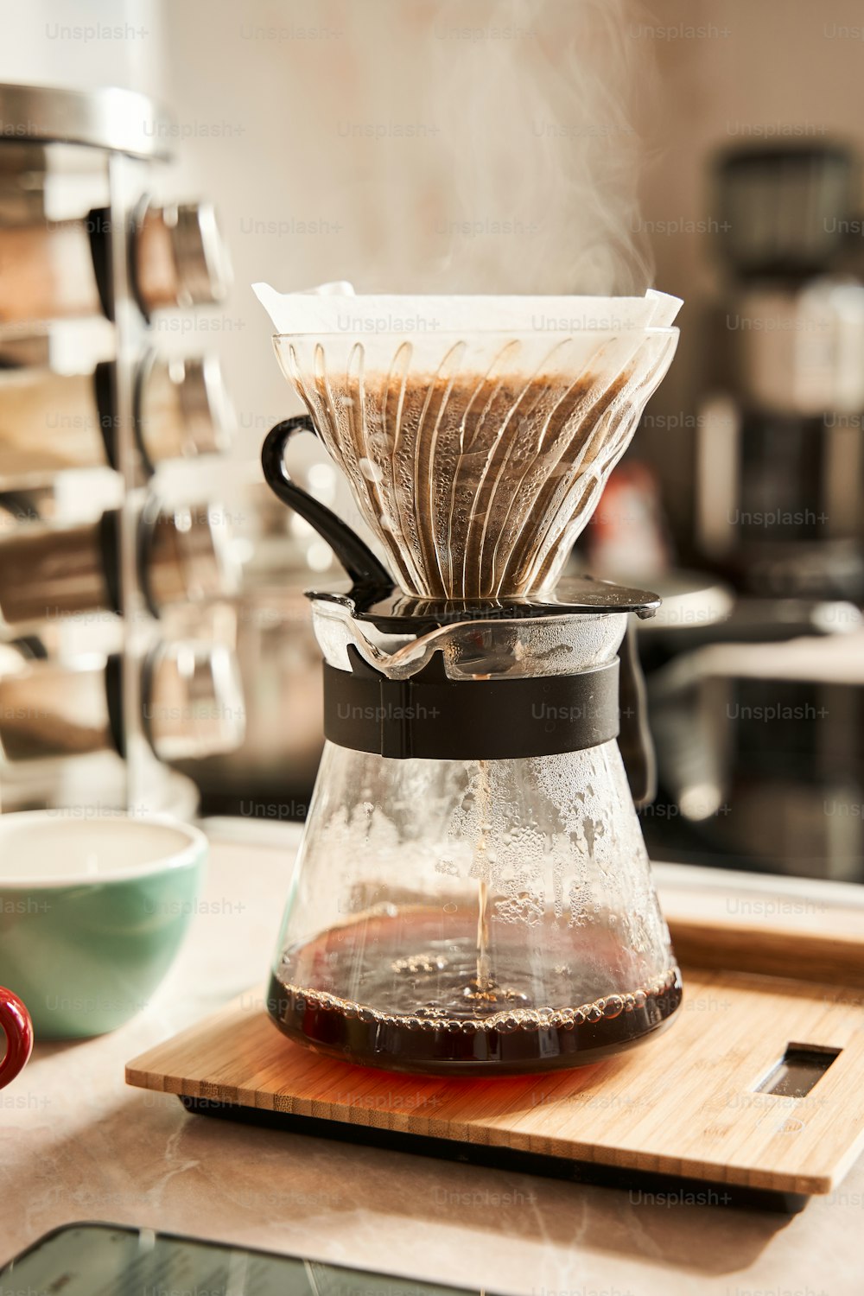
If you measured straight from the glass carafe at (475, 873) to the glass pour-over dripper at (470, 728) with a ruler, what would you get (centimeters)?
Estimated: 4.7 centimetres.
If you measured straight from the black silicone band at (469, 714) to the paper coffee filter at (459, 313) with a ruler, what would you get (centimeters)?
Estimated: 11.9 centimetres.
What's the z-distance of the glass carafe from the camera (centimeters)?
The camera is 63.7 centimetres from the glass carafe.
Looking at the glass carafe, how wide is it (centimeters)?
Roughly 13.6 centimetres.
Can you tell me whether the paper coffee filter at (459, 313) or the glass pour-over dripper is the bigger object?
It's the glass pour-over dripper.
